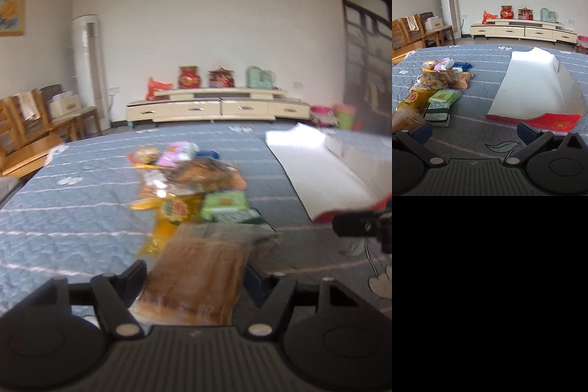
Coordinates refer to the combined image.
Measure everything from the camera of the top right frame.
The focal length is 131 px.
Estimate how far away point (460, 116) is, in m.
0.256
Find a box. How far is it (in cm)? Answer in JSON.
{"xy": [532, 89], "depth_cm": 29.7}
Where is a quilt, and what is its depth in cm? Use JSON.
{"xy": [476, 138], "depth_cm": 20.7}
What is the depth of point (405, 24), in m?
1.781
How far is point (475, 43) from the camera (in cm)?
253.8
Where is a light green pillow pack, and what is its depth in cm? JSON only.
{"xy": [446, 97], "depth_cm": 27.7}
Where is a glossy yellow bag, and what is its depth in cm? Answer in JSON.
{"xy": [414, 100], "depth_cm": 25.9}
